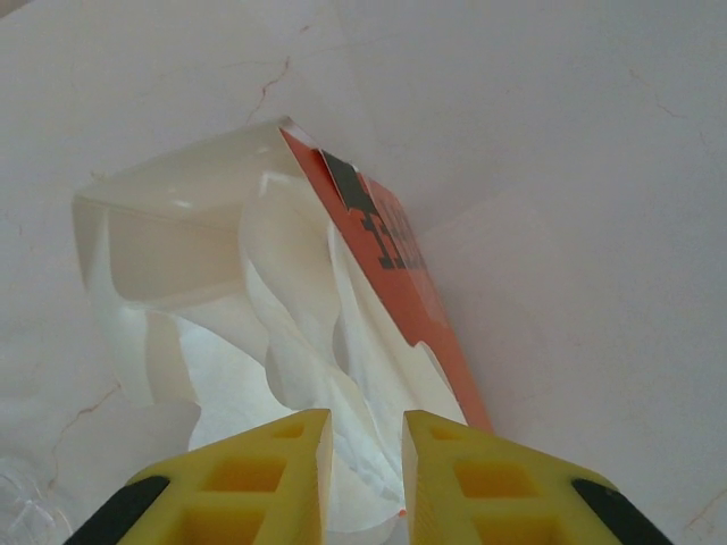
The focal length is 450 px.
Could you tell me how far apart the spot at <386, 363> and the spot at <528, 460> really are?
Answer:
about 4.1 centimeters
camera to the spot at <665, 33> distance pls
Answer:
about 19.9 centimeters
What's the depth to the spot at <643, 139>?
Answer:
about 19.7 centimeters
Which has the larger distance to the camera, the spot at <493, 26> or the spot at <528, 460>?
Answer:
the spot at <493, 26>
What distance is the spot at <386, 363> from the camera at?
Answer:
about 10.4 centimeters
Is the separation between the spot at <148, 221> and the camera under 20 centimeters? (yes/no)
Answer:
yes
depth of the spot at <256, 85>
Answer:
about 22.7 centimeters
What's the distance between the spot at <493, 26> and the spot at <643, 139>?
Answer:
about 8.6 centimeters
